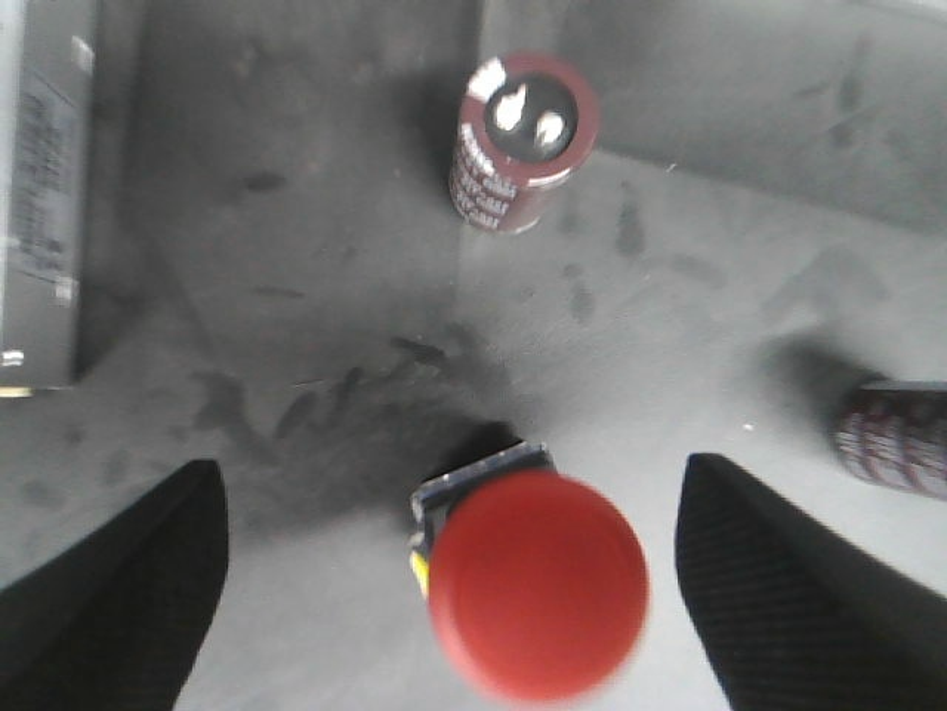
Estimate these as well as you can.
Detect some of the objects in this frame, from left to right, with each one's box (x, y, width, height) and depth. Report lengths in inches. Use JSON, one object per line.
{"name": "gray metal box", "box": [0, 0, 98, 395], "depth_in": 7.4}
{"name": "red ball", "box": [429, 471, 219, 230], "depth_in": 4.9}
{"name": "dark red can", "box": [450, 53, 149, 180], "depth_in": 6.4}

